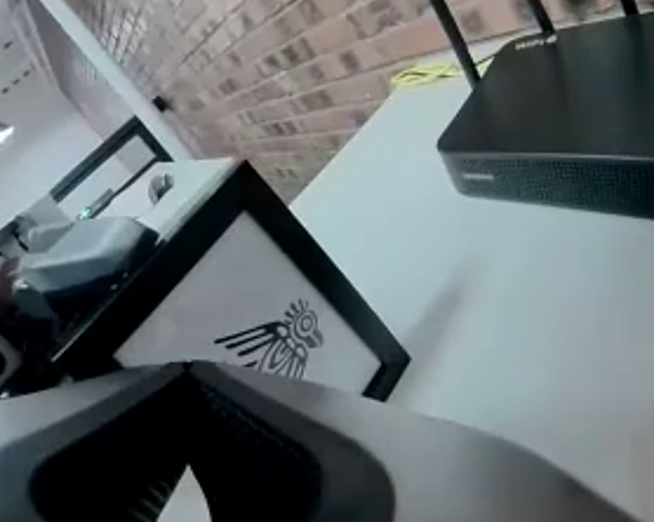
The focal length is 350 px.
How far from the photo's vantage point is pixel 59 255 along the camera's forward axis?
128mm

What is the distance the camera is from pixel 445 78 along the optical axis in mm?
441

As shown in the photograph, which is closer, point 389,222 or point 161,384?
point 161,384

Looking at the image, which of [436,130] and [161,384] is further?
[436,130]

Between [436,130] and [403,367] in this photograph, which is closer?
[403,367]

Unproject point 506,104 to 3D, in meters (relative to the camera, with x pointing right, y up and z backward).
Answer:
(0.141, 0.108, -0.258)

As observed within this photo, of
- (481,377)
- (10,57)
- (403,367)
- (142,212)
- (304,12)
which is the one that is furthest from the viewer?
(10,57)

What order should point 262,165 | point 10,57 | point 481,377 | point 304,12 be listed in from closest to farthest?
1. point 481,377
2. point 304,12
3. point 262,165
4. point 10,57

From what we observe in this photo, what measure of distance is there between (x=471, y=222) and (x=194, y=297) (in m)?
0.213

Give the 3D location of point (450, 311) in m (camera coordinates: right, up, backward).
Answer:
(0.076, -0.031, -0.232)

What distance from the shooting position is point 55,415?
0.067m

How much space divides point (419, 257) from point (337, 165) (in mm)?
208

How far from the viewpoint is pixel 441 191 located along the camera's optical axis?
310 mm

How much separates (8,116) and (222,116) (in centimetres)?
306.2

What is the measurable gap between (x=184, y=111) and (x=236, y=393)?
1.610m

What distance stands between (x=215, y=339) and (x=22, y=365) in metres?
0.113

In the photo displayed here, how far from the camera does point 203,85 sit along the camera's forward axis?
42.95 inches

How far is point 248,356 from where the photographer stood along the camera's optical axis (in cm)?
14.9

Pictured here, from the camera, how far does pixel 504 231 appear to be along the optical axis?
0.817 ft

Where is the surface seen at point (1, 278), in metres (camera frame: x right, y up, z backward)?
(-0.176, -0.019, -0.145)

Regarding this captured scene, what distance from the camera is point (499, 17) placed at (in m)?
0.405

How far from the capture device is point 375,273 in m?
0.286

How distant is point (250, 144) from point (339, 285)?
1183 millimetres
